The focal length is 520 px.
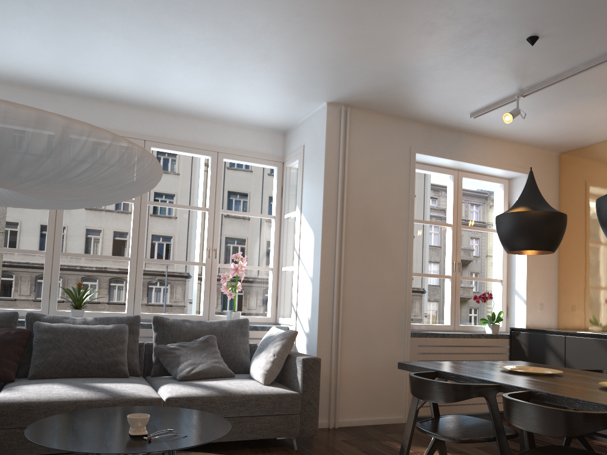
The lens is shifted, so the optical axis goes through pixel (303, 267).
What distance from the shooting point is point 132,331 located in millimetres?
4123

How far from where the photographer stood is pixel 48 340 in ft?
12.2

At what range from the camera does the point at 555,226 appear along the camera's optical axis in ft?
10.1

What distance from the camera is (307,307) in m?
4.63

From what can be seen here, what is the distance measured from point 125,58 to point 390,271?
9.13ft

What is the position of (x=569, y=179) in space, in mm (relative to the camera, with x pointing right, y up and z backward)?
(2836, 934, -5579)

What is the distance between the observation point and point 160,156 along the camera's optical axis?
5732 centimetres

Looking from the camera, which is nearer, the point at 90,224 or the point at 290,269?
the point at 290,269

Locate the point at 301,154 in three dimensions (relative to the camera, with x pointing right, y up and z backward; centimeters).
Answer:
(-2, 107, -498)

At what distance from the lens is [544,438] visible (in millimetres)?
4364

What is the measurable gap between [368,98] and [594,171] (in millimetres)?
2602

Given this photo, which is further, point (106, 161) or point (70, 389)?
point (70, 389)

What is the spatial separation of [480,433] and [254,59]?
2909 millimetres

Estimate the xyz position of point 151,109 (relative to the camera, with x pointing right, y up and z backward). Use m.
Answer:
(-1.41, 1.46, -4.87)

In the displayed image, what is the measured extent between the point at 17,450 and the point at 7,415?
21 centimetres

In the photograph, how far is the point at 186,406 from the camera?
3368 mm

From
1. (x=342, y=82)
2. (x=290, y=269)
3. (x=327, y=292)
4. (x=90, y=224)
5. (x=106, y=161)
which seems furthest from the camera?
(x=90, y=224)

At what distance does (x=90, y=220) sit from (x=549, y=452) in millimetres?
58940

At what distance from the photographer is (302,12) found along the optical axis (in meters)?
3.16

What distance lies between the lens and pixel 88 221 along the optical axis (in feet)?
184

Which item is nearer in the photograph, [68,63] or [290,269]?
[68,63]

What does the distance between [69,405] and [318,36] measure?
279 cm

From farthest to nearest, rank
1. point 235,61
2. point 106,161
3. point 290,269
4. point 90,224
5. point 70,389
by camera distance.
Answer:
point 90,224 > point 290,269 > point 235,61 > point 70,389 > point 106,161
